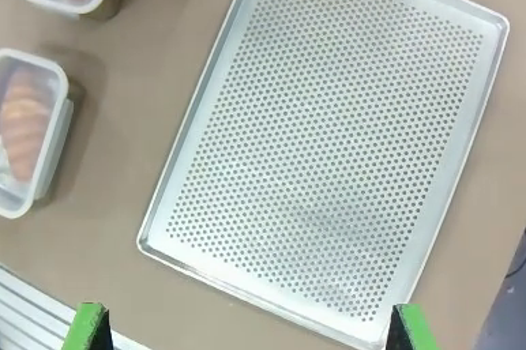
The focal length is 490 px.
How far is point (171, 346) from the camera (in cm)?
56.1
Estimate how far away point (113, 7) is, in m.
0.570
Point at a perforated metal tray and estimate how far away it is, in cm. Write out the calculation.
Position in the image: (310, 179)
Edges: (198, 88), (453, 190)
Span in pixels = √((453 − 198)² + (190 − 88)²) = 275 px
True span ≈ 30.9 cm
Distance = focal length × true span / span in pixels = 490 × 30.9 / 275 = 55.1 cm
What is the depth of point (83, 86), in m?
0.591
